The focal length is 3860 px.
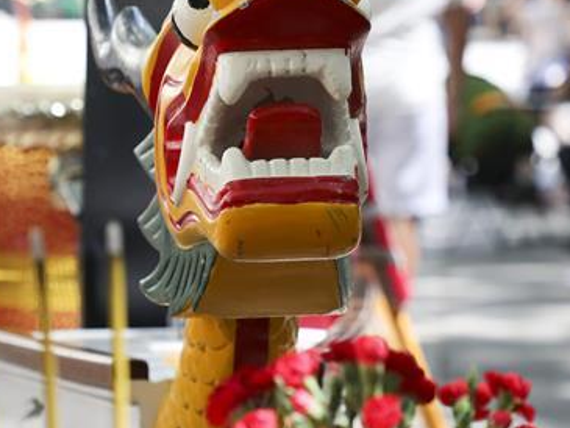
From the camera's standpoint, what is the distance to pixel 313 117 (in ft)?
19.4

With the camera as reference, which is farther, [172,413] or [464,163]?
[464,163]

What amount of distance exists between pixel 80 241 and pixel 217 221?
12.1 ft

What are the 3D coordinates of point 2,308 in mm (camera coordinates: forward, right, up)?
(10592, -775, -259)

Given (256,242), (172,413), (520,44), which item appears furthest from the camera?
(520,44)

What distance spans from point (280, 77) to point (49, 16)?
34.8 metres

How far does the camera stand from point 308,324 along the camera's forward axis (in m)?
8.98

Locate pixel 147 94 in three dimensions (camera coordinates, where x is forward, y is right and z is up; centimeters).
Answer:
(684, -24, 21)

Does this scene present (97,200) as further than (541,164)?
No

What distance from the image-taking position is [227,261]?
617cm

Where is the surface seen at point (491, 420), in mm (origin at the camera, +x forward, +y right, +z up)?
(6205, 331, -332)

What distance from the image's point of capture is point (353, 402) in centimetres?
610

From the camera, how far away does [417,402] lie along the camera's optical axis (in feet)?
20.3

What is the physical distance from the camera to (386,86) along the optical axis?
14575 mm

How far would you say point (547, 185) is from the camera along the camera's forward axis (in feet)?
95.2

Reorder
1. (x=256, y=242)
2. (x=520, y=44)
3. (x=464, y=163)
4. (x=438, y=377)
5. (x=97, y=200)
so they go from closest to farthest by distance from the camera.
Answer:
(x=256, y=242) → (x=97, y=200) → (x=438, y=377) → (x=464, y=163) → (x=520, y=44)

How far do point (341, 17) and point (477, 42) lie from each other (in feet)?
144

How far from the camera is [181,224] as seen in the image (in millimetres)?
6275

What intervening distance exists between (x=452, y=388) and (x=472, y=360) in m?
11.4

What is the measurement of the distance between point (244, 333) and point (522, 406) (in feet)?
1.83

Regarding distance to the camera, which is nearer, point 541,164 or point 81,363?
point 81,363

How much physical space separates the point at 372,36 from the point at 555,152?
14.5 meters

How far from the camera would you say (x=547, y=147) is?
30325mm
